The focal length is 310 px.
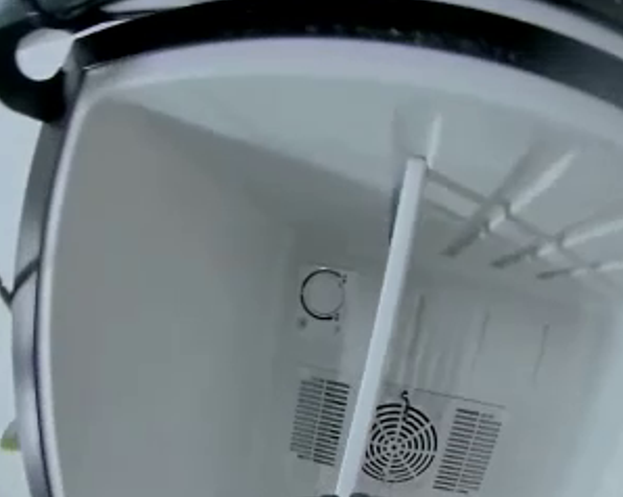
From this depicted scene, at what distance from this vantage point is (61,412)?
10.7cm

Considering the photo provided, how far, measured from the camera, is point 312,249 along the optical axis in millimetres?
275

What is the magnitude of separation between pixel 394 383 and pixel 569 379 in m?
0.168

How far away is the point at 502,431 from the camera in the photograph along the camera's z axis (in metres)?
0.220

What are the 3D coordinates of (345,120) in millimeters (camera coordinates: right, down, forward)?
(12, -48, 119)

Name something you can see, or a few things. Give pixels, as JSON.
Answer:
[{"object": "fridge", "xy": [178, 362]}, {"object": "thin flat shelf", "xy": [385, 324]}]

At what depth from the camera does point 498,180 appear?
4.68 inches

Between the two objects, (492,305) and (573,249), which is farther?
(492,305)

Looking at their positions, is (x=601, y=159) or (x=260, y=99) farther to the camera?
(x=260, y=99)

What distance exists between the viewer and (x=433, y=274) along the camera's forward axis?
25.3 centimetres

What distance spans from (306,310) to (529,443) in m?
0.248

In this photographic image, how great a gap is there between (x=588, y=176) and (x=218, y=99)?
13.4 centimetres

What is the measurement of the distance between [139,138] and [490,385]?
30.1 centimetres

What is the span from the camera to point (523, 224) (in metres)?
0.136

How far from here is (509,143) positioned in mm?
84

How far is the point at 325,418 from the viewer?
25.6cm

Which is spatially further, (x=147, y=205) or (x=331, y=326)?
(x=331, y=326)

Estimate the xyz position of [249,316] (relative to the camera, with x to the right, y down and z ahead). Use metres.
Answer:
(-0.046, 0.049, 0.231)
